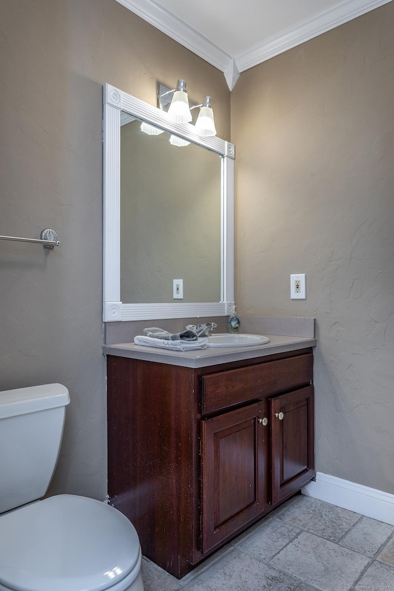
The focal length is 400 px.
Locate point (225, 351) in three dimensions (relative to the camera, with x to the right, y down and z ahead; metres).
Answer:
(0.10, 0.21, 1.50)

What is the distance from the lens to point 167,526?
57.0 inches

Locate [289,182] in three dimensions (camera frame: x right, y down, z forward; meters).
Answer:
(0.50, -0.61, 2.17)

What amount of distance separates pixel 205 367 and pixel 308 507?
1.04m

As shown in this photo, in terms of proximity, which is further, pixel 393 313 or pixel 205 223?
pixel 205 223

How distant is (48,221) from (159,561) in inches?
52.7

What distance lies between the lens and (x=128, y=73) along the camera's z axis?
1.85 m

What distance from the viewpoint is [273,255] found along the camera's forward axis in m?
2.24

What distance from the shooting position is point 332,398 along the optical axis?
1991mm

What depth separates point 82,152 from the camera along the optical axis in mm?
1683

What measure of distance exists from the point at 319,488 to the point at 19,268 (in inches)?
68.1

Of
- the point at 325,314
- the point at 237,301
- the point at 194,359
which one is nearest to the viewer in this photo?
the point at 194,359

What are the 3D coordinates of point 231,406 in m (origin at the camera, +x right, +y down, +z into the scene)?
(0.13, 0.42, 1.53)

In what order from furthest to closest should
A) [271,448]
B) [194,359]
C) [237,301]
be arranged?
[237,301] → [271,448] → [194,359]

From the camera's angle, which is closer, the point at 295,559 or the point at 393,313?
the point at 295,559

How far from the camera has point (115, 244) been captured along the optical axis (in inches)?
69.9

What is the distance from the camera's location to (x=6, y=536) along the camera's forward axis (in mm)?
1054

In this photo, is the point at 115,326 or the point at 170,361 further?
the point at 115,326

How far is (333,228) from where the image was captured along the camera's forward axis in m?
2.00

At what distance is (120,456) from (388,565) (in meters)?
1.09

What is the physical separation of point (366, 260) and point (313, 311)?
0.36 metres

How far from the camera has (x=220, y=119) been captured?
238 cm

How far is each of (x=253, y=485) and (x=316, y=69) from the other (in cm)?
201
